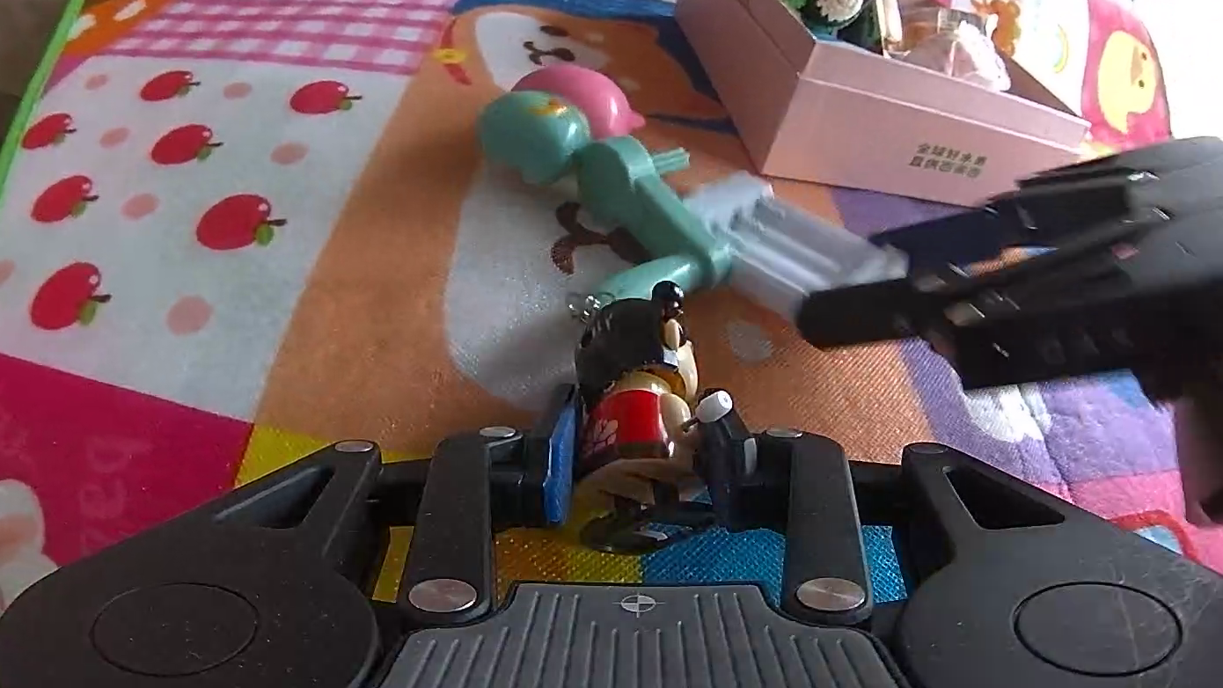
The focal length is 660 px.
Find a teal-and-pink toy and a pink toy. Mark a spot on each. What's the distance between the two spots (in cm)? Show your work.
Teal-and-pink toy: at (538, 134), depth: about 22.4 cm
Pink toy: at (582, 86), depth: about 24.4 cm
Offset in the image plane: about 2.5 cm
Depth offset = 24.4 - 22.4 = 2.0 cm
Straight-line distance = sqrt(offset in the image plane^2 + depth offset^2) = sqrt(2.5^2 + 2.0^2) = 3.2 cm
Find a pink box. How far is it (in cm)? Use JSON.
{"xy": [816, 110], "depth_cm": 27.5}
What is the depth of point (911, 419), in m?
0.200
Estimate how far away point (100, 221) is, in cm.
17.7
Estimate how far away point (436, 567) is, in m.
0.066
